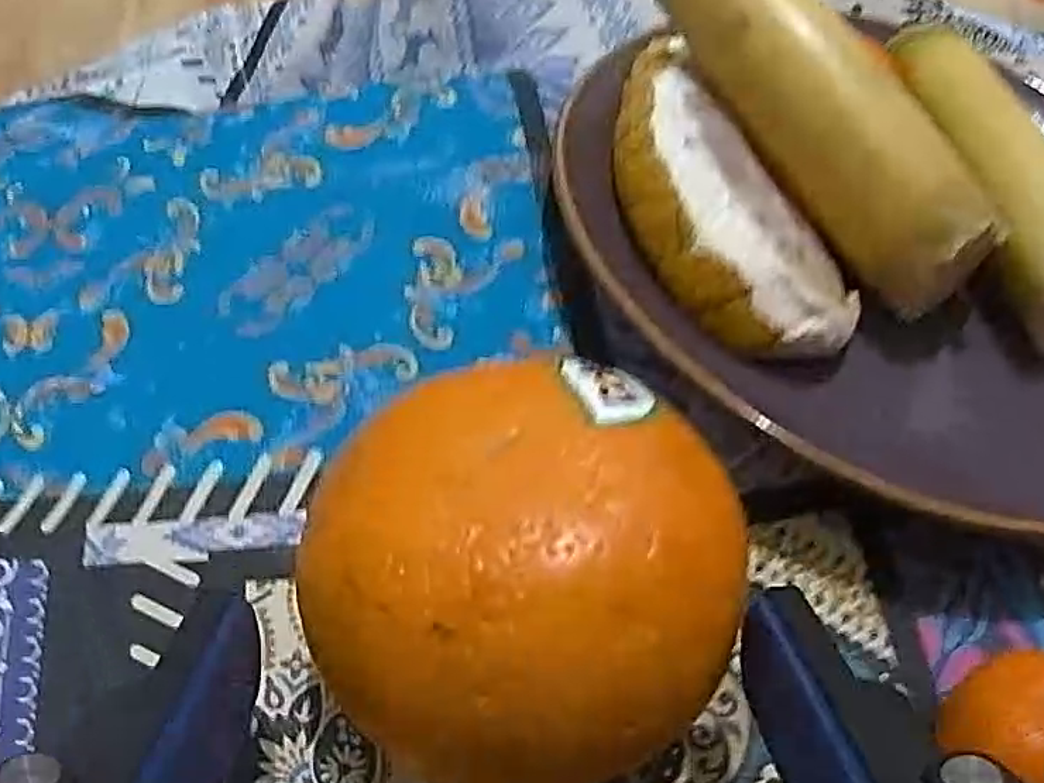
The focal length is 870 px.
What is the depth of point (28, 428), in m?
0.170
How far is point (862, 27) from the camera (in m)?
0.255
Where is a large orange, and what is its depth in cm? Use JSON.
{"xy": [519, 562], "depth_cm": 10.3}
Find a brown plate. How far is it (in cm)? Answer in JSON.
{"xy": [943, 415], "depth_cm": 17.5}
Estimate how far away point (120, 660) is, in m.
0.141
